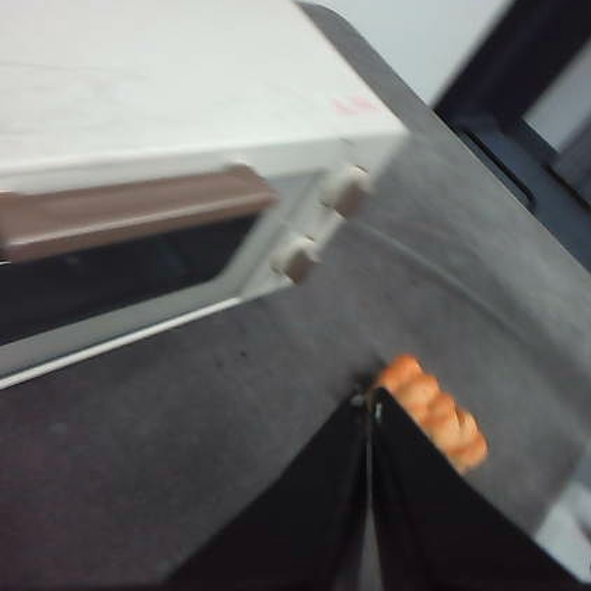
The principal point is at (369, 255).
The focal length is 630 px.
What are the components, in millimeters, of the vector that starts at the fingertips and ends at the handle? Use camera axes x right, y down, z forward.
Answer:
(-122, -40, 108)
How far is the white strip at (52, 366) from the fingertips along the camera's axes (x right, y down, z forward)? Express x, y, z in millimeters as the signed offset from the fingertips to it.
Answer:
(-187, 35, 252)
